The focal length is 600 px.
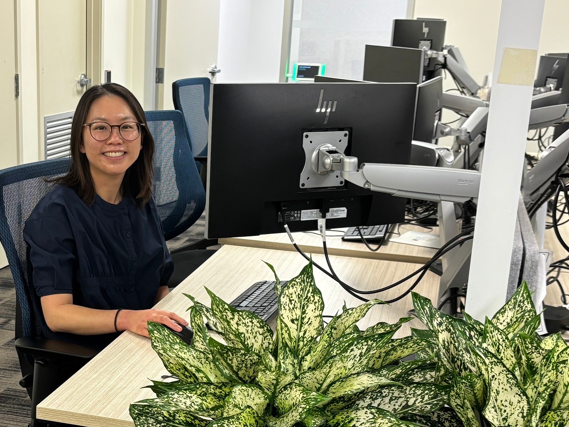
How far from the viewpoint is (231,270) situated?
179 cm

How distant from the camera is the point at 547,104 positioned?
2973 mm

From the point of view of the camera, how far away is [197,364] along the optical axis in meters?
0.65

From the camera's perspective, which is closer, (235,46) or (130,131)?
(130,131)

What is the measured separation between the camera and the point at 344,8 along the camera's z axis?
6112 mm

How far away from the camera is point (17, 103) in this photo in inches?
129

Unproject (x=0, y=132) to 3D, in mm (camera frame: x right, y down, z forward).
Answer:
(-1507, -428, 3165)

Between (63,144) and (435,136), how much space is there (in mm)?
2452

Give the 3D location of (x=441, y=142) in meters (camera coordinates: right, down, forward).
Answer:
(1.54, -0.69, 5.85)

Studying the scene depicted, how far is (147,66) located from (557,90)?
2973mm

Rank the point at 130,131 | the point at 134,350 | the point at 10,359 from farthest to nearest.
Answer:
the point at 10,359 → the point at 130,131 → the point at 134,350

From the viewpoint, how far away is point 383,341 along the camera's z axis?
26.2 inches

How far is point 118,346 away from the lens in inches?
50.3

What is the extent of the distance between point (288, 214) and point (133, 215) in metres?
0.47

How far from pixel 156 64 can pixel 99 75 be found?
75 centimetres

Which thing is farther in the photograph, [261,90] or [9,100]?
[9,100]

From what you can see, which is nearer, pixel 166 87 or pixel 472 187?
pixel 472 187

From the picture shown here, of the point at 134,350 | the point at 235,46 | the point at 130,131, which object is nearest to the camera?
the point at 134,350

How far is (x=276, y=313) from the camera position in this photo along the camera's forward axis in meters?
1.49

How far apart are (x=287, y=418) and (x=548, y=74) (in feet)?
12.2

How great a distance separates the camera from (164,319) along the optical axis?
1300mm

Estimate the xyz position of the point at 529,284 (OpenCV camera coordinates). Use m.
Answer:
(0.49, 0.14, 1.19)

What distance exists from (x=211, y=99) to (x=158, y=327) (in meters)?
0.68
